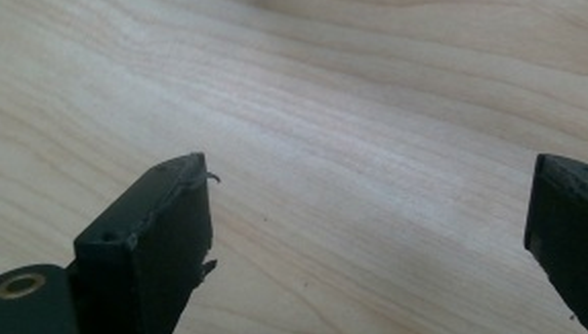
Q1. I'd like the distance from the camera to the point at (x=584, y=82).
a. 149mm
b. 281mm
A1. a.

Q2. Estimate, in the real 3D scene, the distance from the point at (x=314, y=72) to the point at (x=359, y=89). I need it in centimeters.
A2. 1.7cm

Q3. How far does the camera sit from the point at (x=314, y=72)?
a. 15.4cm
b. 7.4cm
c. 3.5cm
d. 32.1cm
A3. a.

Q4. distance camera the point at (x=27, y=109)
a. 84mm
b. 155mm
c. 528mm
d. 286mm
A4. b.

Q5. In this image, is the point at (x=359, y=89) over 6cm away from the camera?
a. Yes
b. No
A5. a.

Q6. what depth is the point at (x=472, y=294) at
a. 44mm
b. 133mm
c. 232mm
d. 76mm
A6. b.

